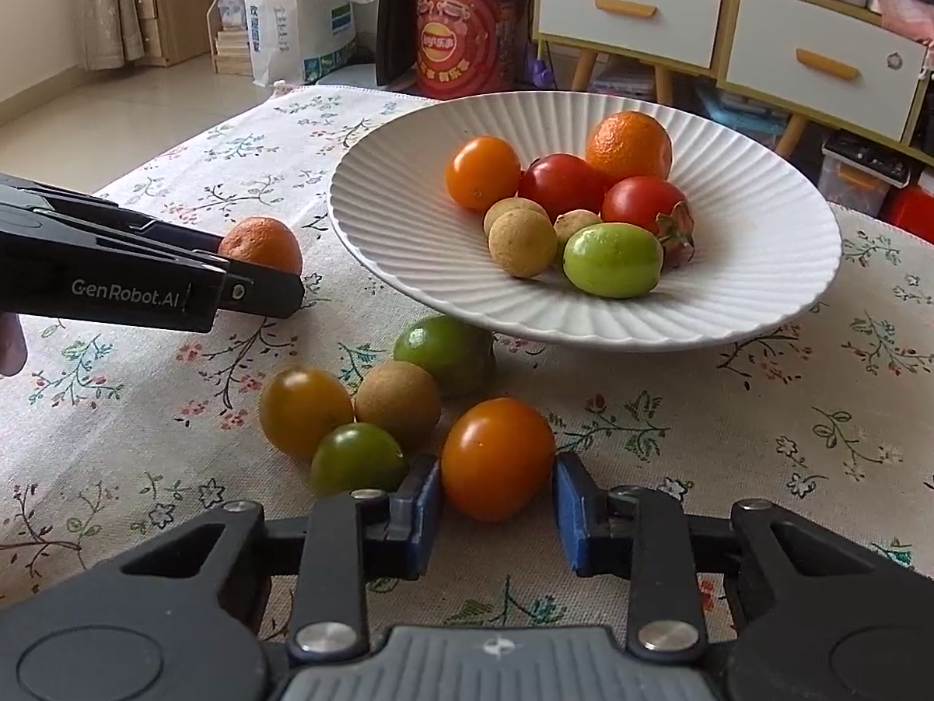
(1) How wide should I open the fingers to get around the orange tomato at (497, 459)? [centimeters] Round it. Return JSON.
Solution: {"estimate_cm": 3}
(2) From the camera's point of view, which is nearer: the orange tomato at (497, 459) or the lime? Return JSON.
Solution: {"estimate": "orange tomato"}
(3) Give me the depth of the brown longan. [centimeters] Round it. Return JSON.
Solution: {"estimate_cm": 16}
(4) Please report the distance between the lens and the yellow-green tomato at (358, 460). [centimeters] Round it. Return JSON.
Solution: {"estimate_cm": 14}
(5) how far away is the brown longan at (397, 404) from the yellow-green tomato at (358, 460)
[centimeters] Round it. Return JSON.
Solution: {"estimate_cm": 2}
